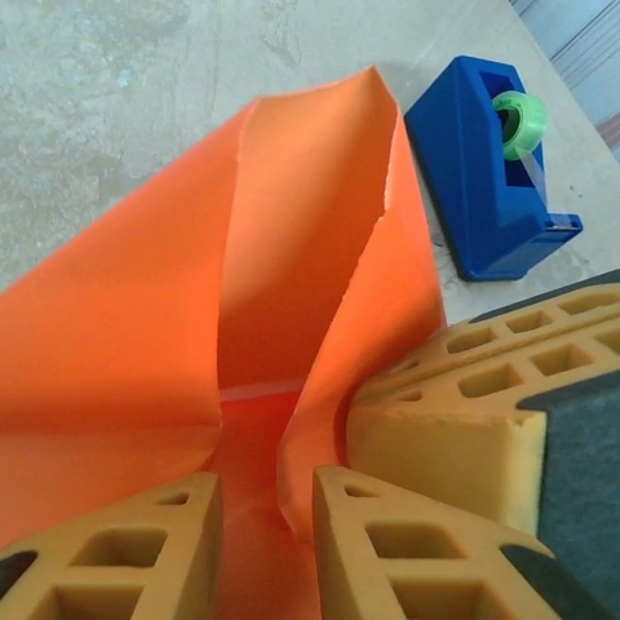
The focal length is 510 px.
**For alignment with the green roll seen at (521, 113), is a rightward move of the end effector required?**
Yes.

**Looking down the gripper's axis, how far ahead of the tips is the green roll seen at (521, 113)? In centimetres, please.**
29.6 cm along the approach axis.

